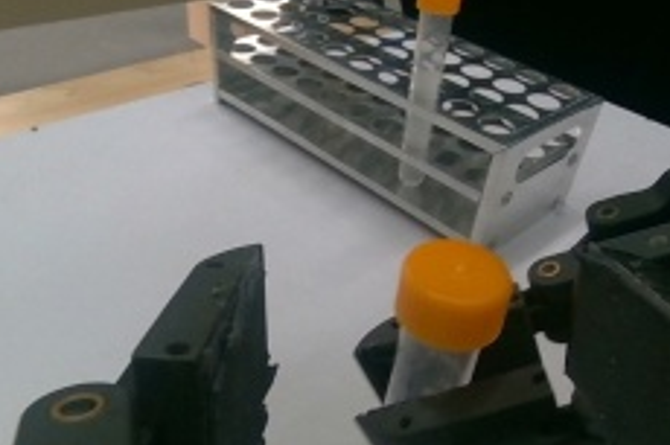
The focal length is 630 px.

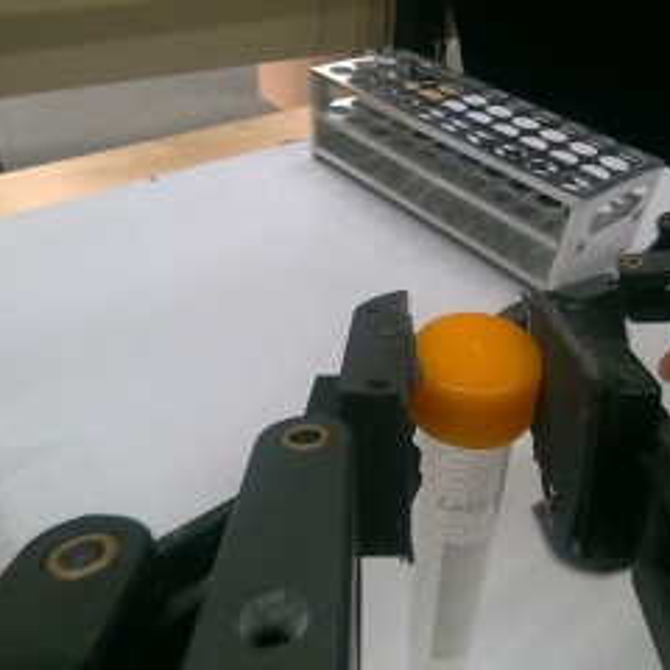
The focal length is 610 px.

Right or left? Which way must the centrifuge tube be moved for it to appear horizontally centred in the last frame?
left
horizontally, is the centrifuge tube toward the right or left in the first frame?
right
